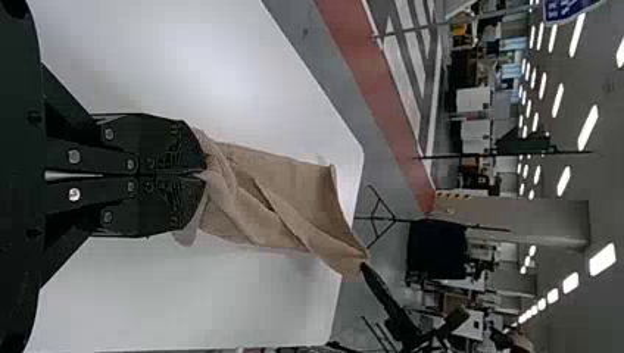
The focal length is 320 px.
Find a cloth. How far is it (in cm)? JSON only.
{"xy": [270, 206], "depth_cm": 60.9}
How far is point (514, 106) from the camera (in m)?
9.058
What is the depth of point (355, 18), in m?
3.048
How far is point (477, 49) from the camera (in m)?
8.753
